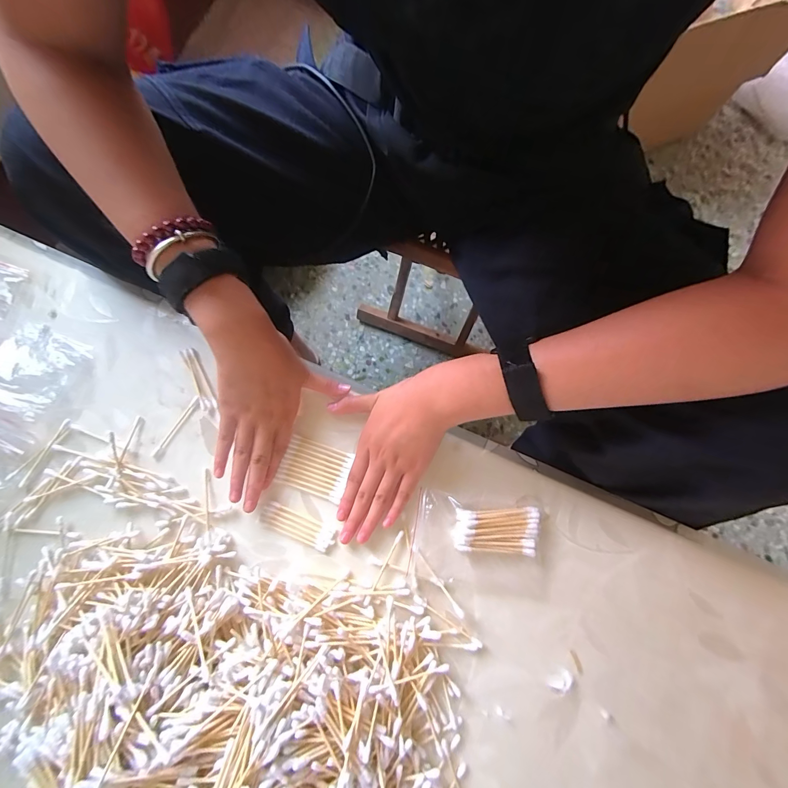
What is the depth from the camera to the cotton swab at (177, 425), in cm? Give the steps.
Opposite edges: (200, 398), (154, 459)
Real size across the view ≈ 7.4 cm
Size in the image = √((200 - 154)² + (459 - 398)²) = 76 px
Focal length ≈ 350 px
Depth = focal length · real size / size in the image = 350 · 7.4 / 76 = 34.1 cm
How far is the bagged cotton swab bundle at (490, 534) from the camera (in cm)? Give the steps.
Opposite edges: (453, 526), (539, 532)
Real size across the view ≈ 7.8 cm
Size in the image = √((539 - 453)² + (532 - 526)²) = 86 px
Depth = focal length · real size / size in the image = 350 · 7.8 / 86 = 31.7 cm
